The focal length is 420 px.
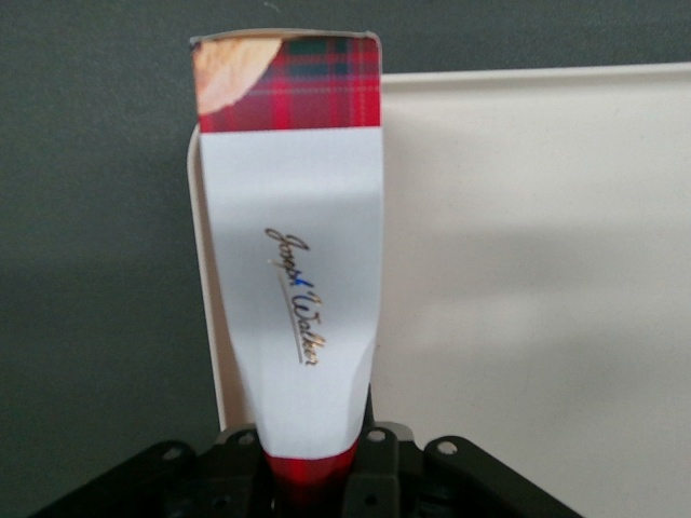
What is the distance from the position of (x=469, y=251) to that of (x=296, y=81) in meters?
0.135

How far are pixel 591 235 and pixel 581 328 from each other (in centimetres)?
4.6

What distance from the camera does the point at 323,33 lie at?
7.6 cm

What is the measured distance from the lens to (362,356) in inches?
3.81

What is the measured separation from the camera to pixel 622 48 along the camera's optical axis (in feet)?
0.586

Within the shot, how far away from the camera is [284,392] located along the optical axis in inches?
3.84

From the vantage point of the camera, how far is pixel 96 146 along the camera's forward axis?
0.584 ft

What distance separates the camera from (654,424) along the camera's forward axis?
214mm

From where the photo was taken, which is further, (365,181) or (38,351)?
(38,351)

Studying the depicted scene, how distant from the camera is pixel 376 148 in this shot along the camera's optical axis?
83 millimetres

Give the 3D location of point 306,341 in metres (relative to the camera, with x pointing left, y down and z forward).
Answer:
(0.010, 0.017, 0.094)

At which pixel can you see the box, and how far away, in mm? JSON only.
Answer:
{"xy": [292, 248], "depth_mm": 88}

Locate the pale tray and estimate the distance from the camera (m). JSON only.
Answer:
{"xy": [540, 271], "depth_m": 0.197}

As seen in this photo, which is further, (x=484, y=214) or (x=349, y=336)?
(x=484, y=214)

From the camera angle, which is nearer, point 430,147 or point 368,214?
point 368,214

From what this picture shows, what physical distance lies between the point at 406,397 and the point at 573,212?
11.8 cm

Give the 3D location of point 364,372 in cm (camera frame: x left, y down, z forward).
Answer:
(-0.4, 2.6, 10.0)

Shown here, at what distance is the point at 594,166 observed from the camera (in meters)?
0.188

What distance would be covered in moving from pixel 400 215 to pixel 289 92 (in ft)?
0.377
